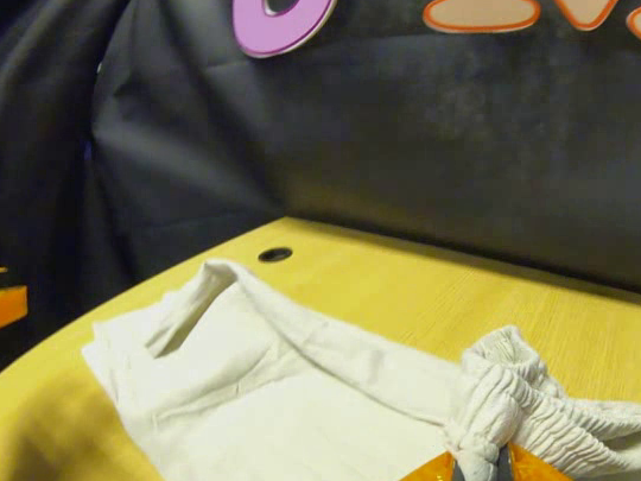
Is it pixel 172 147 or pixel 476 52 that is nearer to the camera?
pixel 476 52

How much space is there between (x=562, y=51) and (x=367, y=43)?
0.261 m

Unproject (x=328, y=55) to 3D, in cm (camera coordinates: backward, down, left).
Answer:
(-51.6, -31.4, 1.9)

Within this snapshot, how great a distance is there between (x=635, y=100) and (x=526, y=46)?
0.465ft

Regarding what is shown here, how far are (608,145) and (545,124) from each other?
0.081 meters

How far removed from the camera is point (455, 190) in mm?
514

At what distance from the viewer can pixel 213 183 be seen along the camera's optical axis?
818 millimetres

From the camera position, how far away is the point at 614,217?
0.364m

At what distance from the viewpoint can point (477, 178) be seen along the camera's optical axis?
0.481 metres

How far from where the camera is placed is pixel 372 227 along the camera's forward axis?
645 mm

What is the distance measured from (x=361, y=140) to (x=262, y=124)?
207 mm

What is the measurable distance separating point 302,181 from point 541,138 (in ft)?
1.386

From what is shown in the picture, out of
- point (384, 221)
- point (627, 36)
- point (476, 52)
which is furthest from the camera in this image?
point (384, 221)

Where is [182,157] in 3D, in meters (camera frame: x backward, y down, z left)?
(-0.815, -0.216, 0.334)

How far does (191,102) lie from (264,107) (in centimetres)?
20.8

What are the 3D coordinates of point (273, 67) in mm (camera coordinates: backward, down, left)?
(-580, -324, 109)

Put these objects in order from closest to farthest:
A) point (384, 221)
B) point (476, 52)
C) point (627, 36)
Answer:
point (627, 36) → point (476, 52) → point (384, 221)

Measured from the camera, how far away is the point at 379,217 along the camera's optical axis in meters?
0.624

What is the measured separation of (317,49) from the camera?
51.9 cm

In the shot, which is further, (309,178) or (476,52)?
(309,178)

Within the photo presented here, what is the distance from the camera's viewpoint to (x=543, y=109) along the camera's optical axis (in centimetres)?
36.8

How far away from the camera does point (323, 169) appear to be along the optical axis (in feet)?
2.126
